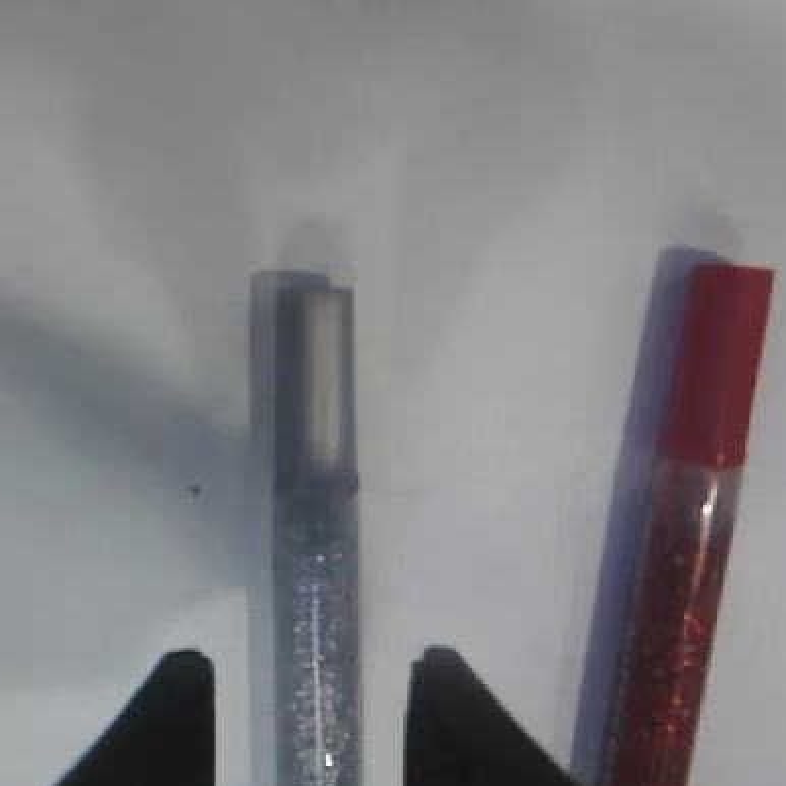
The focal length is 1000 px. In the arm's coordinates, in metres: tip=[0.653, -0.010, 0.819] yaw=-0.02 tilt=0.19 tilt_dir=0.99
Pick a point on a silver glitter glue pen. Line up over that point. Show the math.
Silver glitter glue pen: pixel (314, 670)
Where the gripper would land: (282, 598)
Gap right in the image ≈ 0.005 m
Gap up in the image ≈ -0.012 m
Image right, in the arm's axes = (cos(yaw), sin(yaw)) = (cos(-0.02), sin(-0.02)) = (1.000, -0.020)
Image up, in the arm's axes = (-sin(yaw), cos(yaw)) = (0.020, 1.000)
Move = gap right · image right + gap up · image up = 0.005 · (1.000, -0.020) + (-0.012) · (0.020, 1.000) = (0.005, -0.012) m
Target = tip + move = (0.653, -0.010) + (0.005, -0.012) = (0.658, -0.022) m
Distance to move = √(0.005² + (-0.012)²) = 0.013 m
Already lined up (within 0.02 m)? 0.013 < 0.02, so yes
